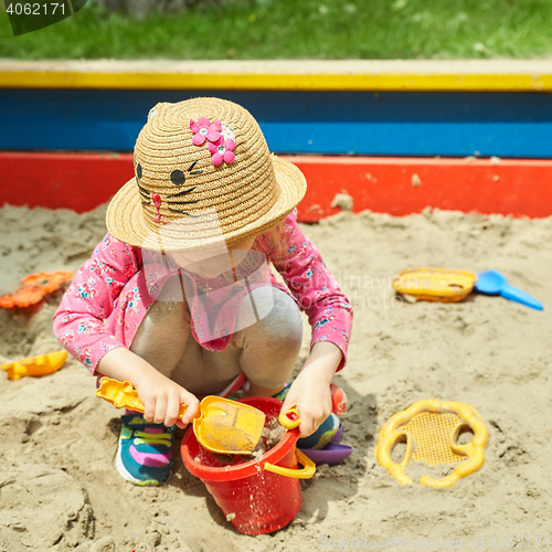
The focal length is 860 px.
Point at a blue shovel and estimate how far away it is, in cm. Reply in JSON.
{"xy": [503, 289], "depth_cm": 155.9}
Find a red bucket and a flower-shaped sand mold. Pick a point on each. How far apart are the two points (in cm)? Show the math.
Red bucket: pixel (254, 479), depth ~ 108.0 cm
Flower-shaped sand mold: pixel (434, 439), depth ~ 126.8 cm
Difference in the image plane ~ 26.1 cm
Depth difference = 126.8 - 108.0 = 18.8 cm
Distance = sqrt(difference in the image plane**2 + depth difference**2) = sqrt(26.1**2 + 18.8**2) = 32.2 cm
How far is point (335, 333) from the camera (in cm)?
117.9
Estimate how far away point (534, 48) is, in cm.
191.3
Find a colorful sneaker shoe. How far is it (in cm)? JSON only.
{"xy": [145, 450], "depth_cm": 122.1}
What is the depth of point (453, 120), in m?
1.754
